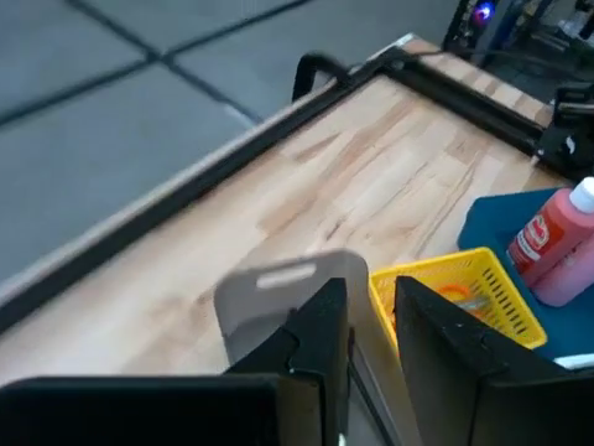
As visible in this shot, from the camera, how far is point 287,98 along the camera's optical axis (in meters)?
2.136

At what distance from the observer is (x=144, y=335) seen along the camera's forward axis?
0.384 m

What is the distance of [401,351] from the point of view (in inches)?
3.71

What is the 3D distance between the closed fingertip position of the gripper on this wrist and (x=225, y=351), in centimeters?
29.9

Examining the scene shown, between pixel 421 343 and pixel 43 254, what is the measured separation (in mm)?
1600

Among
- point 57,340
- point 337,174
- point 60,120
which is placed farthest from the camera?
point 60,120

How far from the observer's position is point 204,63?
2241 mm

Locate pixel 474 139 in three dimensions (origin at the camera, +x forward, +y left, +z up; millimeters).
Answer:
(638, -295, 139)

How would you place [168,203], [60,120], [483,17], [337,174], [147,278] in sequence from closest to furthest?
[147,278] → [168,203] → [337,174] → [60,120] → [483,17]

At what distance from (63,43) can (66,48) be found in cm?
4.7

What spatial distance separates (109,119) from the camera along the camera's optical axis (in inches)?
74.00

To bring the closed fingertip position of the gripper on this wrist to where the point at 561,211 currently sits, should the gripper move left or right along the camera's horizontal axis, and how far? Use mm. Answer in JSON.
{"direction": "right", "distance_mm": 231}

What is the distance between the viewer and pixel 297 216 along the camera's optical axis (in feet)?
1.620

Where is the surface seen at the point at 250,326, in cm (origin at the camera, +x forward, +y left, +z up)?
(39.6, 4.4, -10.1)

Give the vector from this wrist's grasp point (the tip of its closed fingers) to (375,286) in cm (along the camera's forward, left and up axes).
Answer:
(28.8, -5.8, -4.4)

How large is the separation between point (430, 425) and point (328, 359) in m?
0.031

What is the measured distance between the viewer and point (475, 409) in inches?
2.22

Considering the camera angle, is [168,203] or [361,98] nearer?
[168,203]

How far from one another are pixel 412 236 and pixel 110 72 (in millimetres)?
2069

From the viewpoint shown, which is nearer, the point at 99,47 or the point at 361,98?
the point at 361,98

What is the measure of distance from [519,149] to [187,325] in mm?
577

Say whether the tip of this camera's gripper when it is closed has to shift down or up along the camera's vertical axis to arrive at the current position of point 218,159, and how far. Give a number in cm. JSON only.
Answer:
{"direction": "up", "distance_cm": 10.1}

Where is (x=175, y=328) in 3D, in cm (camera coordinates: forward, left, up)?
(39.0, 11.4, -10.0)

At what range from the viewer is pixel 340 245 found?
0.472 metres

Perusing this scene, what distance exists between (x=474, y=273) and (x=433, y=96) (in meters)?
0.383

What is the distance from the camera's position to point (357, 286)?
0.384 m

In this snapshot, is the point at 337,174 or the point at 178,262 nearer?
the point at 178,262
